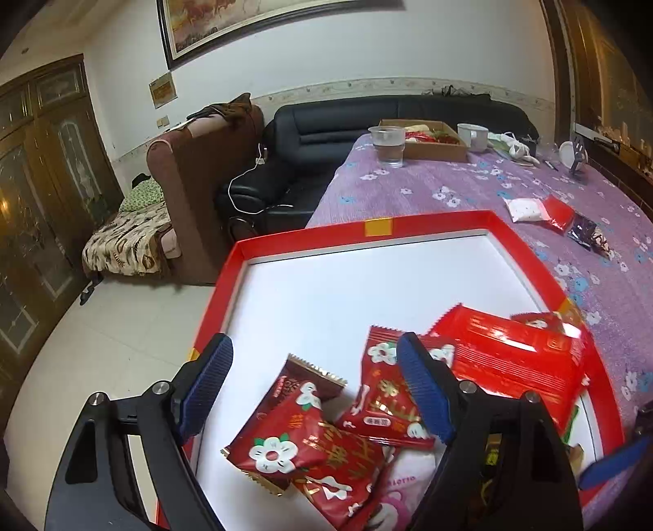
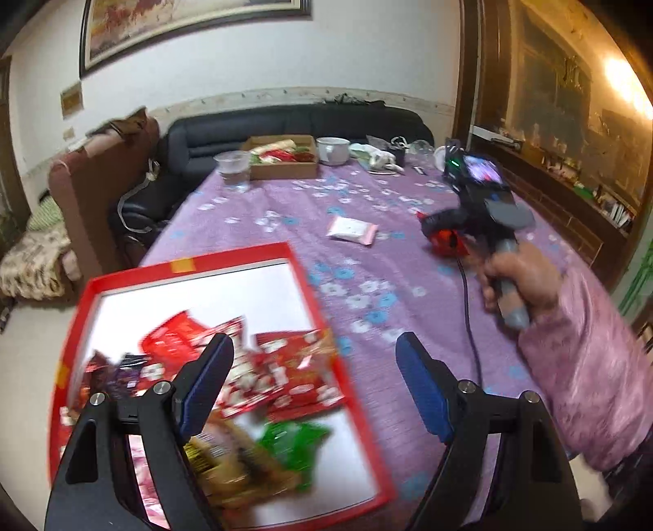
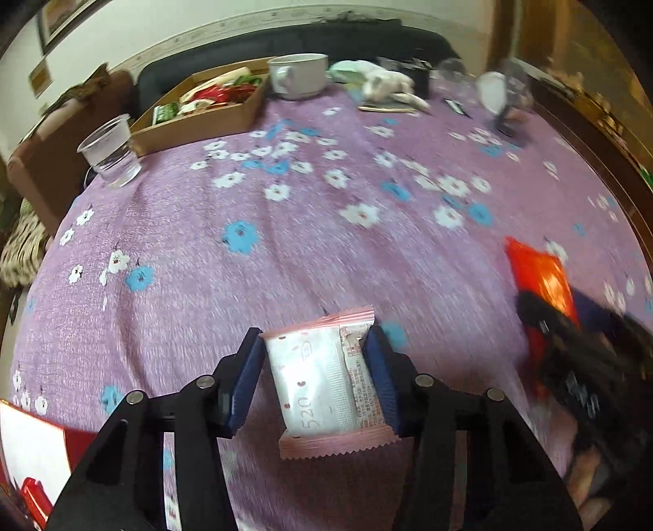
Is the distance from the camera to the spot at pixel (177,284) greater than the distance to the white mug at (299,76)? no
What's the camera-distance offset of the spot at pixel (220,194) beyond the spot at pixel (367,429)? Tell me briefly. The spot at pixel (220,194) is 0.102 metres farther back.
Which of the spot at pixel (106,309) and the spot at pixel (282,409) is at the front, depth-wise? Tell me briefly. The spot at pixel (282,409) is in front.
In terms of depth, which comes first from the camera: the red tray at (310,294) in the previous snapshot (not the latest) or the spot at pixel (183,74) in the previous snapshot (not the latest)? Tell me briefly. Closer: the red tray at (310,294) in the previous snapshot (not the latest)
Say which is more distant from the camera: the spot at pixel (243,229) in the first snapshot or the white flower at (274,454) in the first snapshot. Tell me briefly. The spot at pixel (243,229) in the first snapshot is the more distant one.
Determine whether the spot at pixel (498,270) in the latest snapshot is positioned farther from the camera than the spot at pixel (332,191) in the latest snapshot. no
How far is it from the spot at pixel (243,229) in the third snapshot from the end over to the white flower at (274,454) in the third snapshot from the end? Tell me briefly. Estimated: 1.298 metres.
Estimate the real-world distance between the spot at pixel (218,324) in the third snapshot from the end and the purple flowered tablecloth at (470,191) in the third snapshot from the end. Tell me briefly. They're about 0.372 metres apart.
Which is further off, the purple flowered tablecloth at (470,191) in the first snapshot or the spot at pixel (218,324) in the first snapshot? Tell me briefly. The purple flowered tablecloth at (470,191) in the first snapshot is deeper.
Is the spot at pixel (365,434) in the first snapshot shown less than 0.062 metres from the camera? no
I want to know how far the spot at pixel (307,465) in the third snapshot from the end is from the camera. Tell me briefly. It's about 0.068 metres away.
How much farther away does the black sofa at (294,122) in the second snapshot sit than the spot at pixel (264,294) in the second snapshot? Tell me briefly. Around 1.107 metres deeper.
